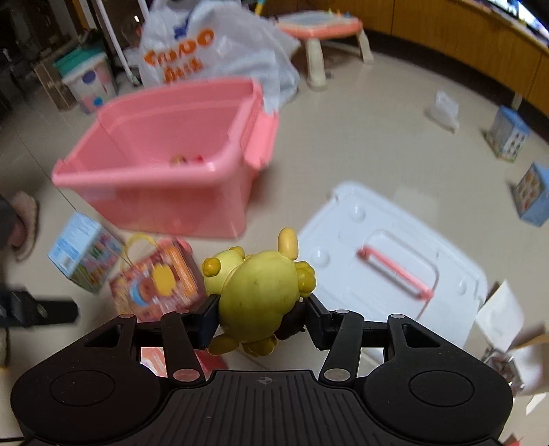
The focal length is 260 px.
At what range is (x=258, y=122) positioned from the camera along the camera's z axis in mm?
273

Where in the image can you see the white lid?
(394, 264)

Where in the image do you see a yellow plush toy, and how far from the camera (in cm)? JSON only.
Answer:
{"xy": [257, 292], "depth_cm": 11.4}

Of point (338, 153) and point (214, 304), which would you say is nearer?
point (214, 304)

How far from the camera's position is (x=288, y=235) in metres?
0.13

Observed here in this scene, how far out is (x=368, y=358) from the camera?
0.25m

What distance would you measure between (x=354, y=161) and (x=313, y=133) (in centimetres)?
10.2

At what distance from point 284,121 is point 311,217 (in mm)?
239

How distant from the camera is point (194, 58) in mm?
412

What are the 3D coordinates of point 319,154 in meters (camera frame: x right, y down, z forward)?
(0.096, -0.150, 0.419)

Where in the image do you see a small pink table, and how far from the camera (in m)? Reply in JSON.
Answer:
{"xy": [318, 31], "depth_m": 0.445}

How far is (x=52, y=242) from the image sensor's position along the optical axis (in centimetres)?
40.2

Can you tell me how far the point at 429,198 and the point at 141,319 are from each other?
0.44 m

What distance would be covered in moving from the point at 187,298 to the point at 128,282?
0.270 ft

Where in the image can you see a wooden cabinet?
[463,41]

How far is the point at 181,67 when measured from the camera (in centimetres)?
42.3

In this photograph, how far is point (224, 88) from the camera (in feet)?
0.99

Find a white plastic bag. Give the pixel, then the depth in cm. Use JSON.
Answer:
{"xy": [213, 58], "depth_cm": 42.7}

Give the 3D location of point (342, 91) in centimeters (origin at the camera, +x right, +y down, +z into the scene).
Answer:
(19.3, -36.5, 52.8)

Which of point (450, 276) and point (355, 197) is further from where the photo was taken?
point (355, 197)

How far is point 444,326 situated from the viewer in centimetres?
23.9

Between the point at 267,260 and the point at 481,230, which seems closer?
the point at 267,260
